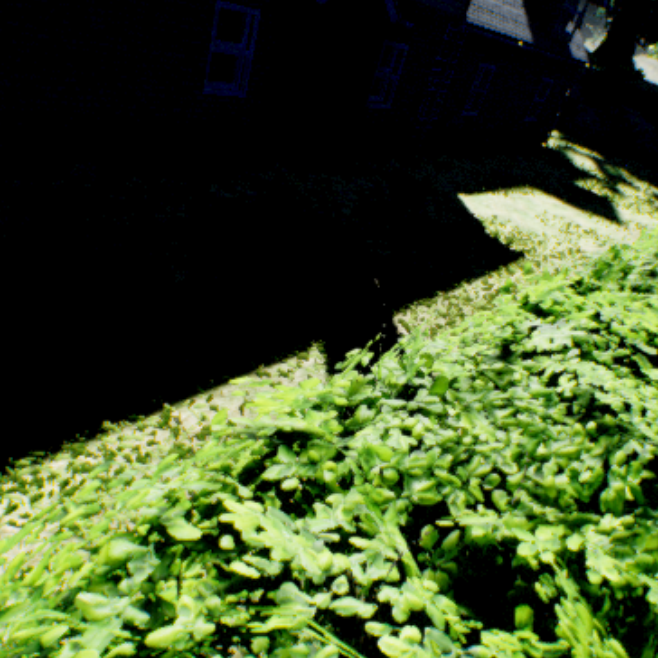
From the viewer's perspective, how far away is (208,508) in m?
2.57

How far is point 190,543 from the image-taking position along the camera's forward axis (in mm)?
2199

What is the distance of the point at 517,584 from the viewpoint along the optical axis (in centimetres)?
220

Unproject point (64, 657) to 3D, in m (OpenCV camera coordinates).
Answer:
(-0.66, 0.83, 1.49)

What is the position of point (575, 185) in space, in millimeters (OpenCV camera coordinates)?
(8637, -4957, 19605)

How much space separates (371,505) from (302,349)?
4.73 m

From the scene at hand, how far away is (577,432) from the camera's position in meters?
2.50

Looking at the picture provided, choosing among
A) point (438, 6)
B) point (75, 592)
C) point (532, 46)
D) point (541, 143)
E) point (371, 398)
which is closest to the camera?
point (75, 592)

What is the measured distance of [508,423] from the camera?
3105 mm

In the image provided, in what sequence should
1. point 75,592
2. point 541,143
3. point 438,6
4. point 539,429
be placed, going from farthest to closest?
point 541,143 > point 438,6 > point 539,429 > point 75,592

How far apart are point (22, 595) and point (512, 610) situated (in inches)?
71.2

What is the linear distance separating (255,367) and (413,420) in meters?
3.95

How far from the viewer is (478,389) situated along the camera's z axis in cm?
339

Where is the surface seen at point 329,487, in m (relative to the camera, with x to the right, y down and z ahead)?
(0.01, 0.66, 2.39)

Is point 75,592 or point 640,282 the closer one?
point 75,592

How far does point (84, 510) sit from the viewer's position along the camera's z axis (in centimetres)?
189

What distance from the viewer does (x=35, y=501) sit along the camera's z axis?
14.6 feet

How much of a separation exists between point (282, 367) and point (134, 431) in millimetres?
1861

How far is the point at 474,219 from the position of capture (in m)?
13.0

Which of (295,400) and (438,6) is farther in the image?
(438,6)

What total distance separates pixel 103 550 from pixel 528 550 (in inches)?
61.5

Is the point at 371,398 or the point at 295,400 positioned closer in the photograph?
the point at 295,400

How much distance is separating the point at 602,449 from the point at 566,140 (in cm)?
3002
